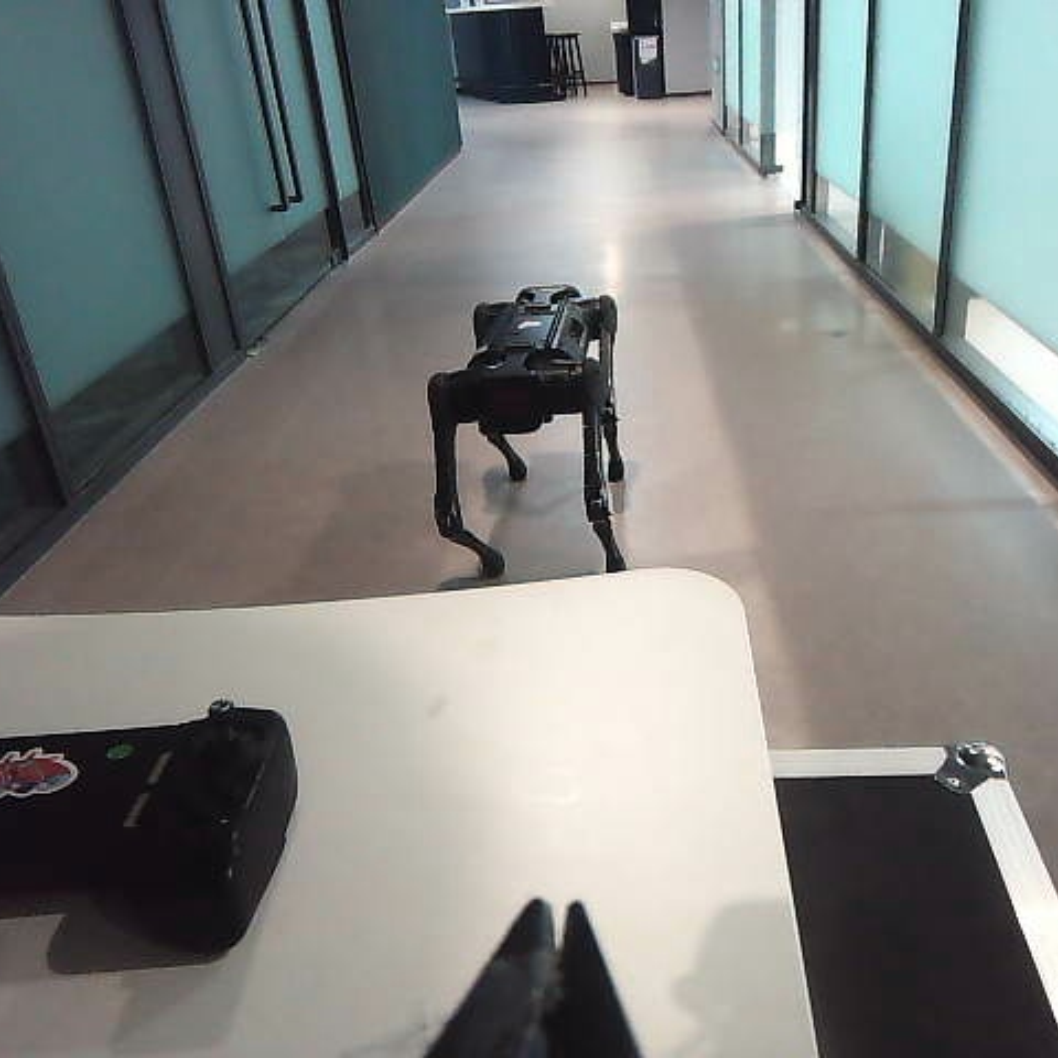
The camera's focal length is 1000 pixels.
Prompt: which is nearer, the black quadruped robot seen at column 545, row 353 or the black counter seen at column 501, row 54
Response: The black quadruped robot, by the look of it.

